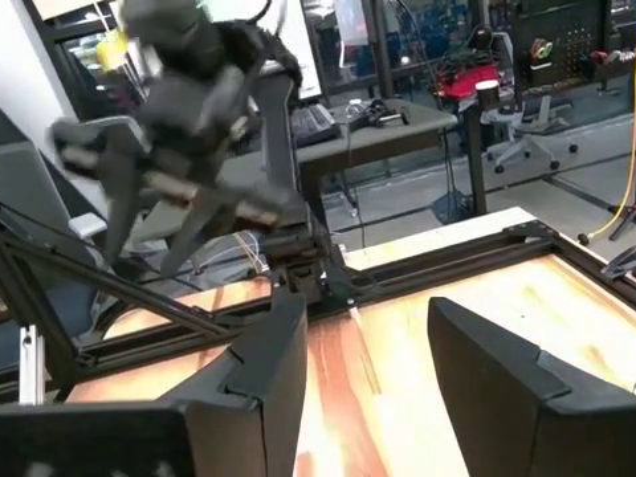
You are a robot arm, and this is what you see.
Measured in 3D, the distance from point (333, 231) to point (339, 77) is 123.4 cm.
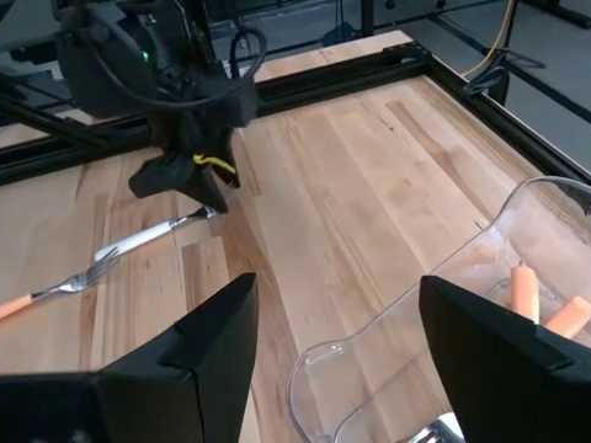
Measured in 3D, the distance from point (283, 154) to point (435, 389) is 33.9 cm.
